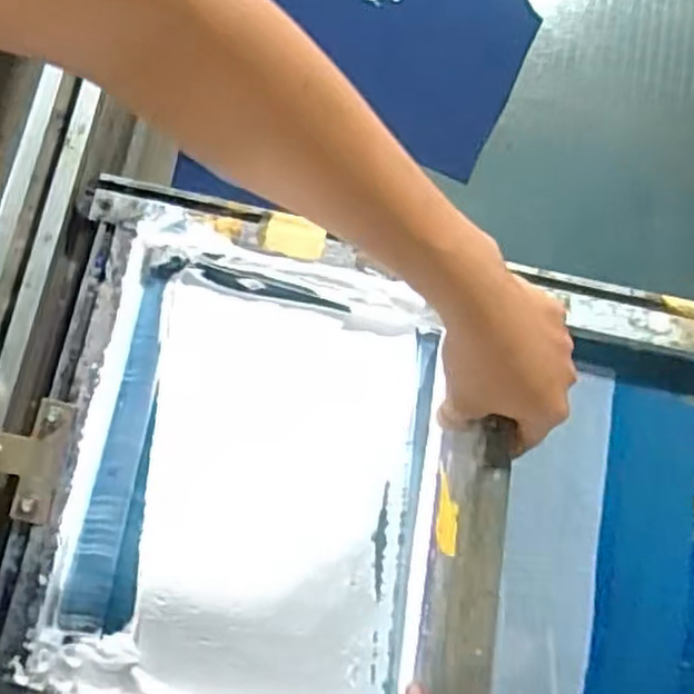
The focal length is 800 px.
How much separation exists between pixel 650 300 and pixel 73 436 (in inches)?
17.43

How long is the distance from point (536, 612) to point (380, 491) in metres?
0.139

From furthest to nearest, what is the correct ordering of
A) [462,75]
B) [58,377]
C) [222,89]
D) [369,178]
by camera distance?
[462,75] > [58,377] > [369,178] > [222,89]

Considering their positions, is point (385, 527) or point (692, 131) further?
point (692, 131)

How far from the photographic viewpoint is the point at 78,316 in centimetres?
59.4

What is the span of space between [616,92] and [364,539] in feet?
1.380

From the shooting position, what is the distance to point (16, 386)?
586 mm

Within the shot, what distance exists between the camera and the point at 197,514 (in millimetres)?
614

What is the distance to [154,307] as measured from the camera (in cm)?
62.5

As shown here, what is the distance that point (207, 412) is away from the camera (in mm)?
627

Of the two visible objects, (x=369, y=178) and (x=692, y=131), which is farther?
(x=692, y=131)

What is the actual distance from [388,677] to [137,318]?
316mm

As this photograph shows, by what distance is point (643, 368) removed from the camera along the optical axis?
2.180ft

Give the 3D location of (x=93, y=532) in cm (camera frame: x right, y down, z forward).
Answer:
(-18.8, 13.5, 59.6)

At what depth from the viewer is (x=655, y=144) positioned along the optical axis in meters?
0.679

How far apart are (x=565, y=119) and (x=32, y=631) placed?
56.9cm

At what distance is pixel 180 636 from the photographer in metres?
0.589

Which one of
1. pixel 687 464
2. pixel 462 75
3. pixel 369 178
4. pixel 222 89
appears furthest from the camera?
pixel 462 75

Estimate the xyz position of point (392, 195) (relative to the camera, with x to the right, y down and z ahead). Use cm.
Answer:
(2.1, -7.6, 39.5)

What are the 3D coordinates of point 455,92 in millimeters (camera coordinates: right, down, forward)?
(97, -231, 715)

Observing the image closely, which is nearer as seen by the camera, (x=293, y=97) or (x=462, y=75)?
(x=293, y=97)

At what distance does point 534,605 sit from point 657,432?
15.9cm

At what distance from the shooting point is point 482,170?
660mm
